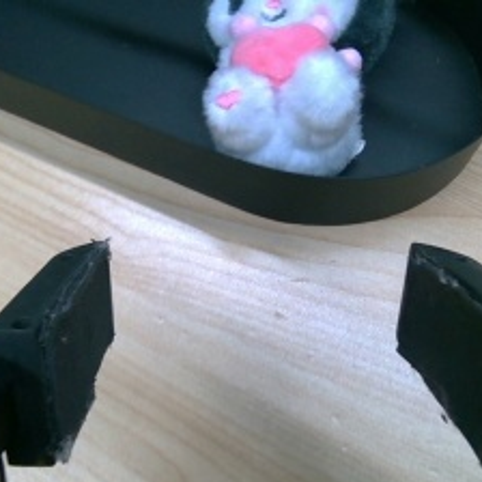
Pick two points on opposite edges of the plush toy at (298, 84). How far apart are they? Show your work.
Real size ≈ 4.7 cm
Edges: (210, 80), (361, 88)
Size in pixels = sqrt((361 - 210)^2 + (88 - 80)^2) = 151 px
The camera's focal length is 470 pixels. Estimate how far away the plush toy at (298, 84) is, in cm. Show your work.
Distance = focal length * real size / size in pixels = 470 * 4.7 / 151 = 14.6 cm
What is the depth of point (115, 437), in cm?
14.5
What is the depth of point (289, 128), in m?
0.147
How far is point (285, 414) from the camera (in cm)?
14.7
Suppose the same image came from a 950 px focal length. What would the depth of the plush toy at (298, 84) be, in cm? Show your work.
Distance = focal length * real size / size in pixels = 950 * 4.7 / 151 = 29.6 cm
